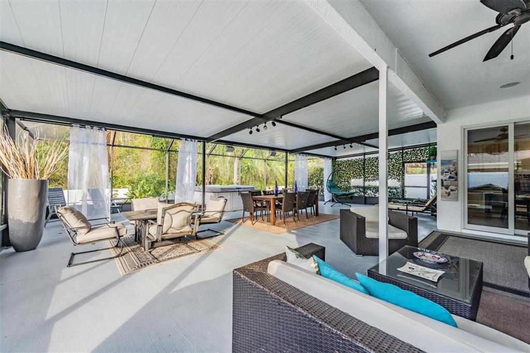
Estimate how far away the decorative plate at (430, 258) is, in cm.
205.1
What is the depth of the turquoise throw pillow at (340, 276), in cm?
106.5
